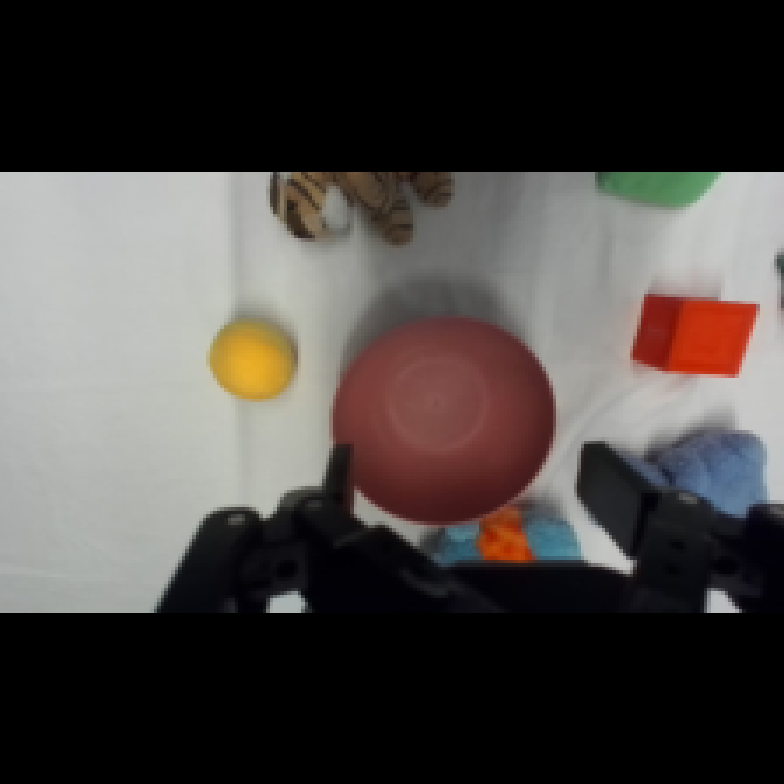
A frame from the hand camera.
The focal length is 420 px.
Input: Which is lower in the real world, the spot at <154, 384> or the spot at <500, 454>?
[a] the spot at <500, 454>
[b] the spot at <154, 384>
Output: b
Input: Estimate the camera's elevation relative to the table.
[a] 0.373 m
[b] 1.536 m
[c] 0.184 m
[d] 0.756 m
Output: a
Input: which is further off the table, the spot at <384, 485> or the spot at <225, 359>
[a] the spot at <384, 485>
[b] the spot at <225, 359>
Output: b
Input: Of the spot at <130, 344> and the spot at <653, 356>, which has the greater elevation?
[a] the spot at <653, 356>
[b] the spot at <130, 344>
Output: a
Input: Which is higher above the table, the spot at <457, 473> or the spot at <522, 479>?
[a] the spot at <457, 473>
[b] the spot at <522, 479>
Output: b
